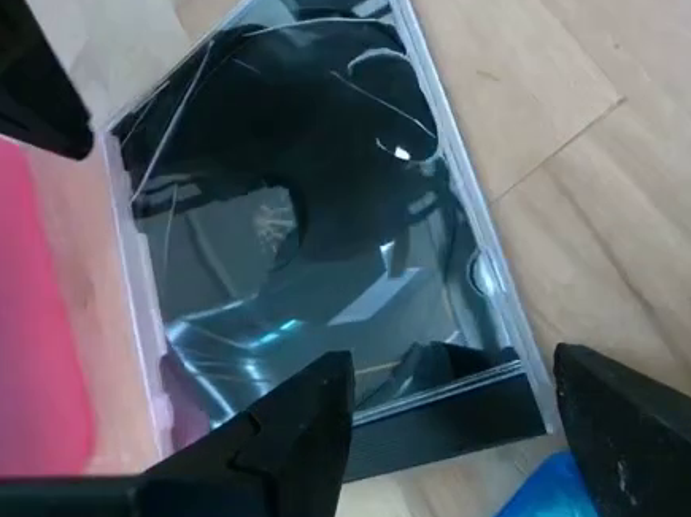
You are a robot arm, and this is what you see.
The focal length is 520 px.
which is nearer, the point at (291, 455) or the point at (328, 259) -> The point at (291, 455).
Checking: how far is the point at (358, 208) from my camera right now? -> Around 4.7 inches.
How far does the camera sit from the point at (658, 83)? -> Around 3.4 inches.
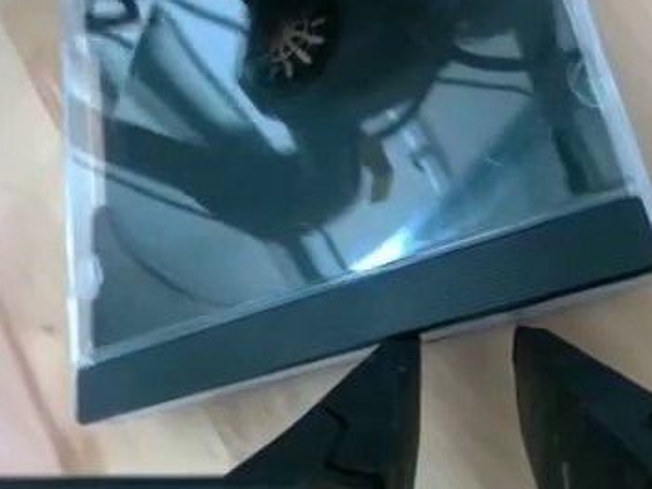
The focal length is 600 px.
which is nearer, the point at (372, 384) or the point at (490, 410) -> The point at (372, 384).
Checking: how far is the point at (451, 454) from my camera right now? -> Around 4.7 inches.
How far does the camera sit from the point at (492, 93)? -> Around 4.5 inches.
